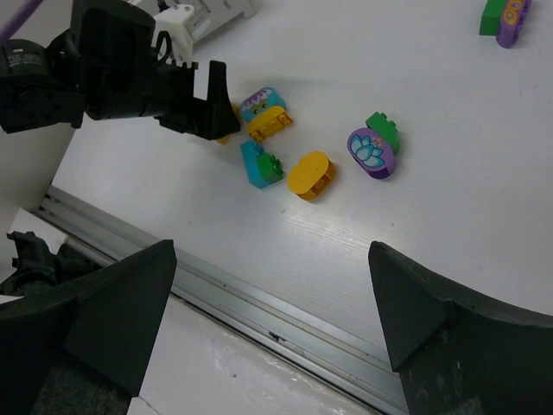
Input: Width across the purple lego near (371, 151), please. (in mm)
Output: 40
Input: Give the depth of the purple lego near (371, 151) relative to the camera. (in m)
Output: 0.400
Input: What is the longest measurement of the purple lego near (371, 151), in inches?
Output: 2.7
